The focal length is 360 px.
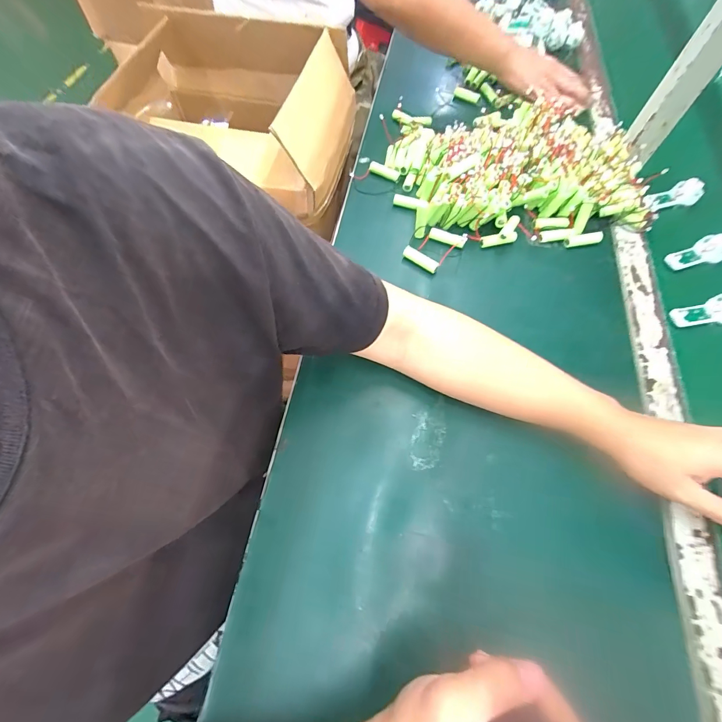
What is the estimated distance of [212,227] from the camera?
210 millimetres

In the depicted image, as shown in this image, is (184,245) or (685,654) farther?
(685,654)

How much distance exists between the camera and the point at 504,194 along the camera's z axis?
494 millimetres

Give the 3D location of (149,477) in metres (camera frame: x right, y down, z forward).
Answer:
(-0.136, 0.075, 0.233)

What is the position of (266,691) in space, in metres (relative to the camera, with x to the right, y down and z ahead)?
(-0.076, 0.264, 0.290)

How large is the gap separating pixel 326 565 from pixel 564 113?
28.09 inches

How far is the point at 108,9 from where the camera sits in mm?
1268

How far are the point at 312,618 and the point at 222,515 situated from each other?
4.78 inches

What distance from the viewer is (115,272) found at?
0.18 meters

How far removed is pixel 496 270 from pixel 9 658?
56.6 centimetres

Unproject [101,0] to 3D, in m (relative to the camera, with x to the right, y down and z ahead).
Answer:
(-0.908, -1.261, 1.271)

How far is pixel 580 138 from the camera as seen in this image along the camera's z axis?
0.55 m

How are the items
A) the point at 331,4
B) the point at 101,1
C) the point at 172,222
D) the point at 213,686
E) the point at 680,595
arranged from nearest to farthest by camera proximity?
the point at 172,222 → the point at 213,686 → the point at 680,595 → the point at 331,4 → the point at 101,1

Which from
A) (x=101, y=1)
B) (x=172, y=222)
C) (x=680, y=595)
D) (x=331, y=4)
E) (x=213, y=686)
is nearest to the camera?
(x=172, y=222)

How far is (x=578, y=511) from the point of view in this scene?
358 mm

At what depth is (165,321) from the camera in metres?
0.22

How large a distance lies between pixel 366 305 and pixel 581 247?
385mm

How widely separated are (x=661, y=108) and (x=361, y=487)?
65.8cm

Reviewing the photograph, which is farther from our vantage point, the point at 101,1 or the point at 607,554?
the point at 101,1

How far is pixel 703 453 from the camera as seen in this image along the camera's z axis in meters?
0.32

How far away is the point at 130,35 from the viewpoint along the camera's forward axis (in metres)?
1.26

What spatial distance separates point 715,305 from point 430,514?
0.47 m

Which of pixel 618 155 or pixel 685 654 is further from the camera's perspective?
pixel 618 155
